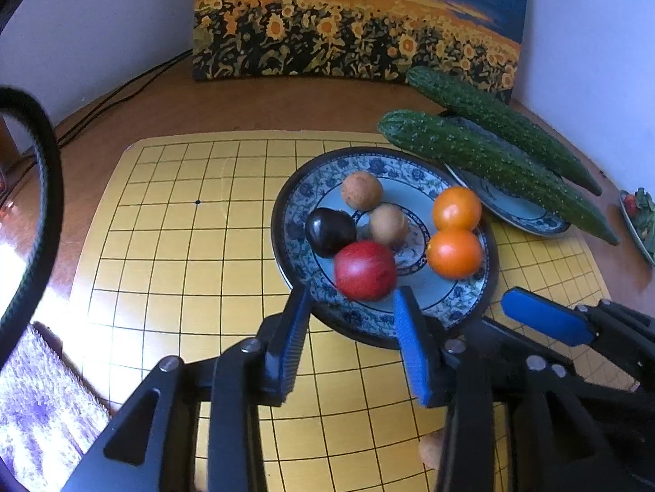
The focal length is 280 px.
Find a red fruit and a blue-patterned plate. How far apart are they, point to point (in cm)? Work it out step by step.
Red fruit: pixel (365, 271), depth ≈ 12.8 cm
Blue-patterned plate: pixel (412, 183), depth ≈ 20.8 cm
Offset across the image ≈ 6.6 cm
Depth offset = 20.8 - 12.8 = 8.0 cm
Distance = √(offset across the image² + depth offset²) = √(6.6² + 8.0²) = 10.4 cm
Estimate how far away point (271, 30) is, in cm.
25.9
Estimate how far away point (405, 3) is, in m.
0.27
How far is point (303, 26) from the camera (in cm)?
26.7
